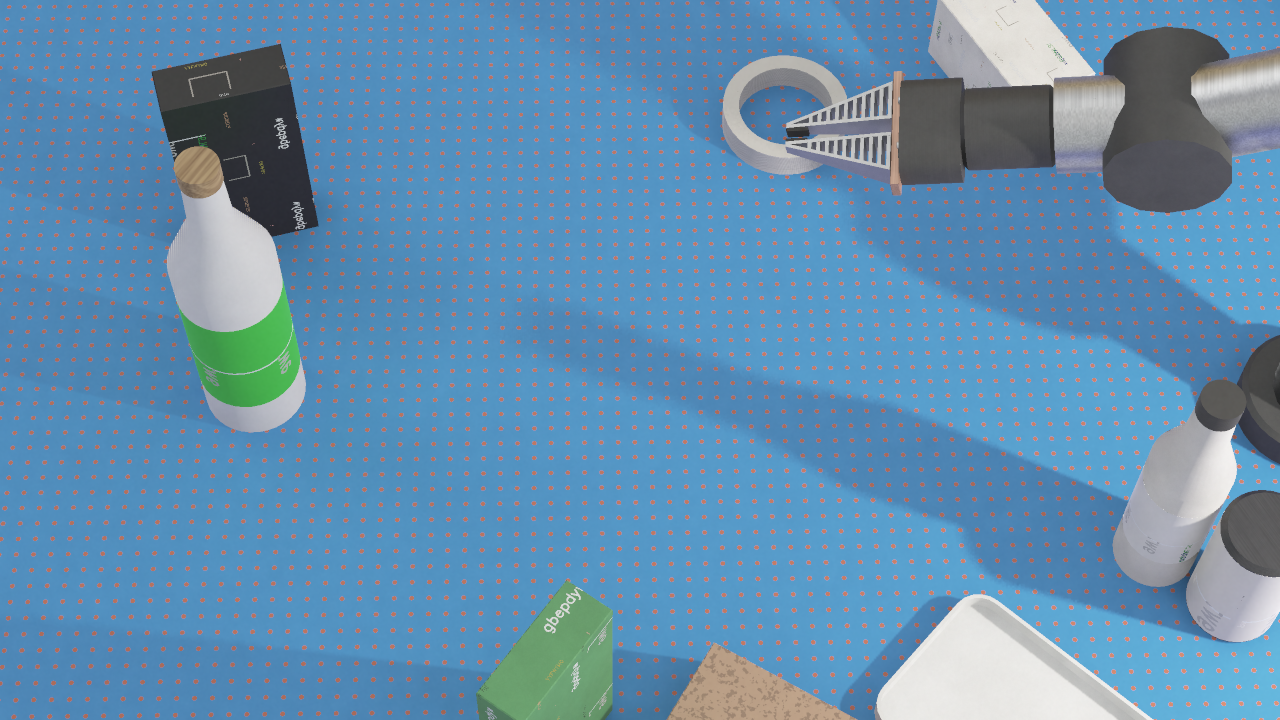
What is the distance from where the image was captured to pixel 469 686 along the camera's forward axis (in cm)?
170.0

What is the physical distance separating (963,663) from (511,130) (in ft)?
1.887

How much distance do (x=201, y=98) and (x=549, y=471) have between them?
0.375 m

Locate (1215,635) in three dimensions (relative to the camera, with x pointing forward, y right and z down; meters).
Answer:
(1.718, 0.415, 0.199)

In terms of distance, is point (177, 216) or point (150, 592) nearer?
point (150, 592)

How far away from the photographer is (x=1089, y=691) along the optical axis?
1700 millimetres

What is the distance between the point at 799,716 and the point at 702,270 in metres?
0.394

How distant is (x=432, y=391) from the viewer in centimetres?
181.9

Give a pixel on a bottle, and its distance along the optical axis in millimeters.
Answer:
(233, 303), 1639 millimeters

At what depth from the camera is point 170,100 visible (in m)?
1.717

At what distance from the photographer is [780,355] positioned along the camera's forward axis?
1.838m

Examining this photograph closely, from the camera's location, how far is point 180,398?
1813mm

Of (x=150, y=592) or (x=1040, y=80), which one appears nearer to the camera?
(x=150, y=592)

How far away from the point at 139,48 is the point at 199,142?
25.9 centimetres

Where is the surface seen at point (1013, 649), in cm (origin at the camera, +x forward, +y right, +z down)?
(171.6, 26.9, 20.9)

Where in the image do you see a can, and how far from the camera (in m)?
(1239, 571), 1.631 m

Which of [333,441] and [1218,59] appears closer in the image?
[1218,59]

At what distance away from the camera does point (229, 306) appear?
164.1cm

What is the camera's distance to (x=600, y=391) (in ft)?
5.973
